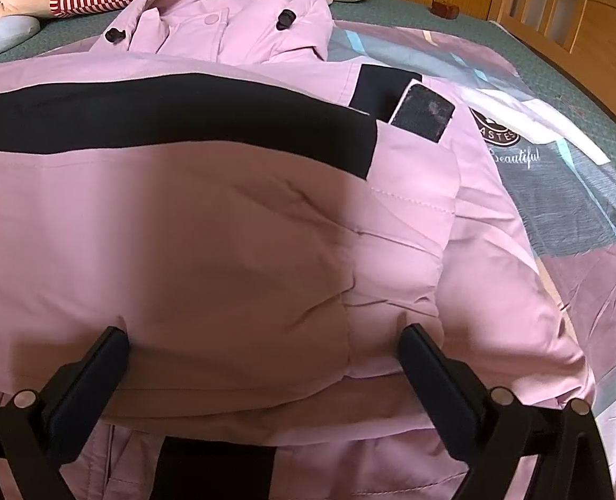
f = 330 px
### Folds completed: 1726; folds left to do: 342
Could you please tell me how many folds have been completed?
1726 folds

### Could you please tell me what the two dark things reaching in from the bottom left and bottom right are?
The gripper's fingers

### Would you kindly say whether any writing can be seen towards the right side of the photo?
Yes, there is some writing on the fabric towards the right side.

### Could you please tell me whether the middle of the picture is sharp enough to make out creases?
Yes, the creases and stitching in the middle are reasonably clear.

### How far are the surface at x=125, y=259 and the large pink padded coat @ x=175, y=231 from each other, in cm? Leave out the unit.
2.1

